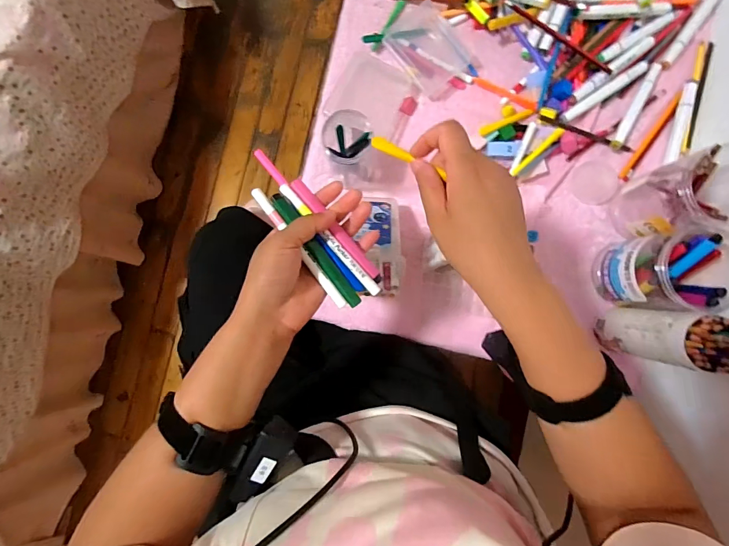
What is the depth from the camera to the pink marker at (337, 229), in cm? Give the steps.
Opposite edges: (294, 180), (377, 276)
Actual span parallel to the image plane ≈ 12.5 cm
Apparent span = √((377 − 294)² + (276 − 180)²) = 127 px
Focal length ≈ 380 px
Depth = focal length × actual span ÷ apparent span = 380 × 12.5 ÷ 127 = 37.4 cm
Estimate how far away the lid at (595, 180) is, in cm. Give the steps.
Opposite edges: (568, 184), (621, 184)
Actual span parallel to the image plane ≈ 8.0 cm
Apparent span = 621 − 568 = 53 px
Depth = focal length × actual span ÷ apparent span = 380 × 8.0 ÷ 53 = 57.4 cm
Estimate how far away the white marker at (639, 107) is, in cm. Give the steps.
Opposite edges: (660, 63), (618, 141)
Actual span parallel to the image plane ≈ 13.2 cm
Apparent span = √((660 − 618)² + (141 − 63)²) = 89 px
Depth = focal length × actual span ÷ apparent span = 380 × 13.2 ÷ 89 = 56.4 cm
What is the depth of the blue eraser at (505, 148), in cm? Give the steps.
Opposite edges: (484, 150), (519, 148)
Actual span parallel to the image plane ≈ 5.3 cm
Apparent span = √((519 − 484)² + (150 − 148)²) = 35 px
Depth = focal length × actual span ÷ apparent span = 380 × 5.3 ÷ 35 = 57.5 cm
